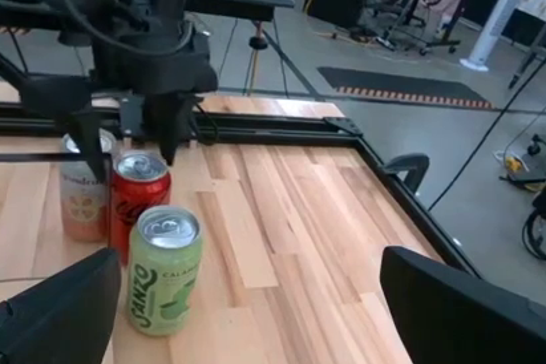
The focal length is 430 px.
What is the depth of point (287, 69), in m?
3.438
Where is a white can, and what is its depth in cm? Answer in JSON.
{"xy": [84, 193], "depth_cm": 45.6}
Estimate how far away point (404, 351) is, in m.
0.459
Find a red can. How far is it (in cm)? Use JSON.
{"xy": [141, 186], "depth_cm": 42.4}
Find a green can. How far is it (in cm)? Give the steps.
Position in the image: (164, 261)
Edges: (129, 269), (196, 272)
Span in pixels = sqrt((196 - 129)^2 + (272 - 269)^2) = 67 px
True span ≈ 6.0 cm
Depth = focal length * true span / span in pixels = 430 * 6.0 / 67 = 38.5 cm
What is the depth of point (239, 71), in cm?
314.8
